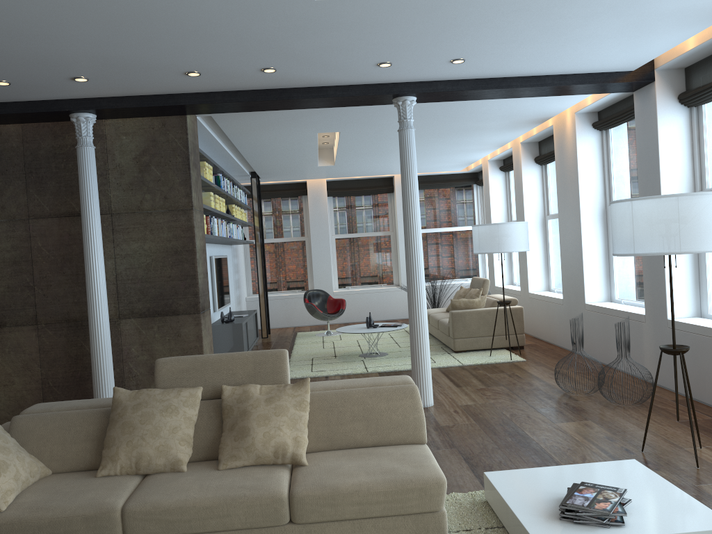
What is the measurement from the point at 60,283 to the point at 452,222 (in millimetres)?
8960

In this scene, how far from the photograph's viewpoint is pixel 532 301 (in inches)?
373

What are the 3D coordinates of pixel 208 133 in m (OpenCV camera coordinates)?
(-1.74, -1.58, 7.30)

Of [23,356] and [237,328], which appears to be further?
[237,328]

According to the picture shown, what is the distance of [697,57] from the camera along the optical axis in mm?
5384

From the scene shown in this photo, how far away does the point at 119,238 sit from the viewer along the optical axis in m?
5.88

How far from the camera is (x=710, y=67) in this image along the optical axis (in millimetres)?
5343

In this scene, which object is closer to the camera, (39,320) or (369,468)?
(369,468)

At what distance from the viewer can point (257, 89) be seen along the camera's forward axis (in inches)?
216

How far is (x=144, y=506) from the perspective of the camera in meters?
2.93

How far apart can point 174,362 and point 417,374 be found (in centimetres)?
273

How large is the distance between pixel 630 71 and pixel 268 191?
27.6ft

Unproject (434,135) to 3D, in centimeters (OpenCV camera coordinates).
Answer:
(107, -179, 843)

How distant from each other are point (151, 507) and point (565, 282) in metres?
6.46

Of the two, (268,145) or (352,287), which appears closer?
(268,145)

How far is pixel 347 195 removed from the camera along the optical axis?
1301cm

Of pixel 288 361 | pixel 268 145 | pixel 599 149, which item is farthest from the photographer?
pixel 268 145

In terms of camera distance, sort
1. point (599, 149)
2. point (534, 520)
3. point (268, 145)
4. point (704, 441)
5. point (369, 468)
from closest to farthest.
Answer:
point (534, 520), point (369, 468), point (704, 441), point (599, 149), point (268, 145)

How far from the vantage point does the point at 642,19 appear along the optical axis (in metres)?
4.32

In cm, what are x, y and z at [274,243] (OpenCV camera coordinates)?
(-173, -49, 1303)

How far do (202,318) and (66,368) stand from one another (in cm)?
136

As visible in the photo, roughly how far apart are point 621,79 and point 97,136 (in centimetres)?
492

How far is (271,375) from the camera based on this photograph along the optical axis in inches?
143
